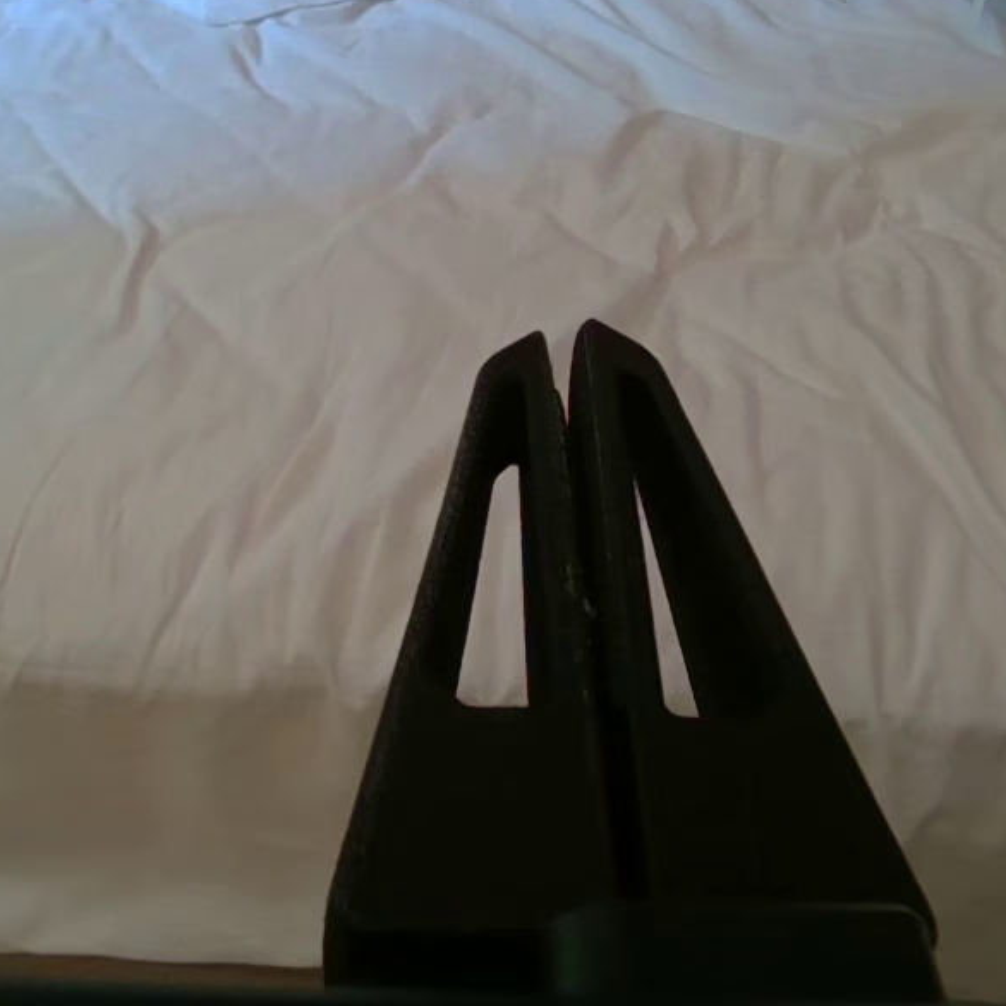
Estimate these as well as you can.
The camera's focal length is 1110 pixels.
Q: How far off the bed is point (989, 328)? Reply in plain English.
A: It's 0.000 metres up.
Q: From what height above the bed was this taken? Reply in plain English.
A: It's 0.389 metres up.
